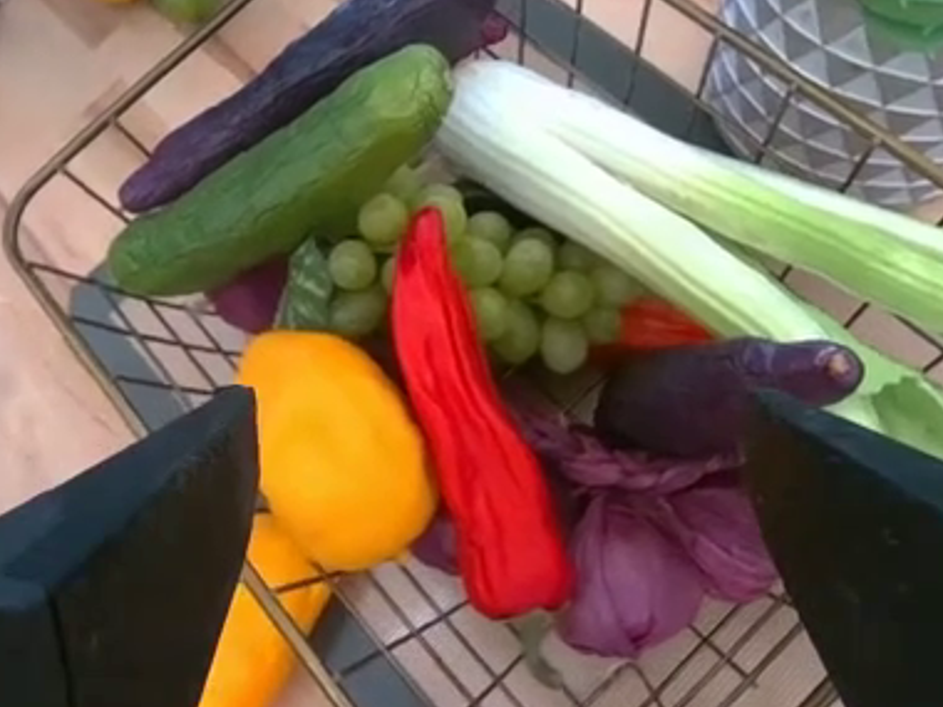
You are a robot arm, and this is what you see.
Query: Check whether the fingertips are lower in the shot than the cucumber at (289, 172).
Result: Yes.
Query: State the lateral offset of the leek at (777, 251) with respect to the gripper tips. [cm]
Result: Looks like 8.7 cm to the right.
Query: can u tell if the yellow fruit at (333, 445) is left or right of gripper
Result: Left, as far as I can tell.
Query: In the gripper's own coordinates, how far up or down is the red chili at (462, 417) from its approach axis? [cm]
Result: The gripper should go 6.8 cm down.
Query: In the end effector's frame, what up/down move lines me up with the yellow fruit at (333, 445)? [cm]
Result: Go 7.0 cm down.
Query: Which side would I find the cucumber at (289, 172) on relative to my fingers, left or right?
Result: That's left.
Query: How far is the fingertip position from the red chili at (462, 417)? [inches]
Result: Roughly 5.4 in.
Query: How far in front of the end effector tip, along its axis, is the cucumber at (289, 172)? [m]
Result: 0.169 m or so.
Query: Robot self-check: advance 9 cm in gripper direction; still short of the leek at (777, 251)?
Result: yes
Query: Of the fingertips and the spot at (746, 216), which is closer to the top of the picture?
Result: The spot at (746, 216) is closer to the top edge than the fingertips.
